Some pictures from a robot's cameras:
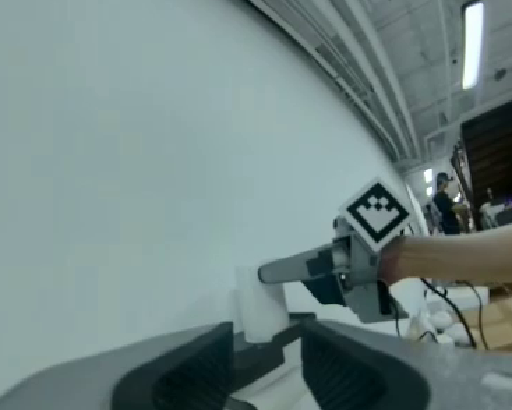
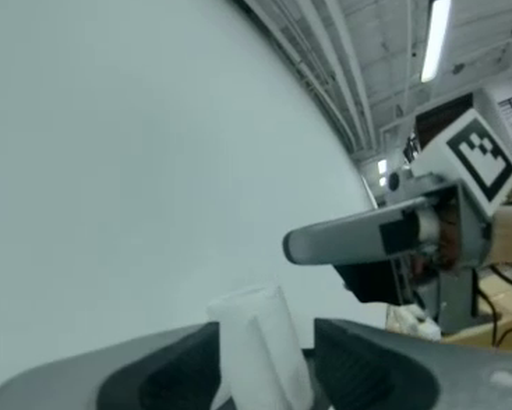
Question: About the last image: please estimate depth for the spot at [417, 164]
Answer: around 151 millimetres

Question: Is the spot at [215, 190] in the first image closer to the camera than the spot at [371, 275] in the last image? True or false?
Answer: false

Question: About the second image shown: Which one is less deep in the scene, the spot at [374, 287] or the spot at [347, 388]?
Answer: the spot at [347, 388]

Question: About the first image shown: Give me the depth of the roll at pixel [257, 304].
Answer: around 243 millimetres

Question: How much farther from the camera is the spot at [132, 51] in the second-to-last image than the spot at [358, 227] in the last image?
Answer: 200 millimetres

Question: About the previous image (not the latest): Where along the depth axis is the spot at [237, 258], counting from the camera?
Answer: around 322 millimetres

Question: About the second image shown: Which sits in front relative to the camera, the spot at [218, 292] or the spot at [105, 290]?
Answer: the spot at [105, 290]

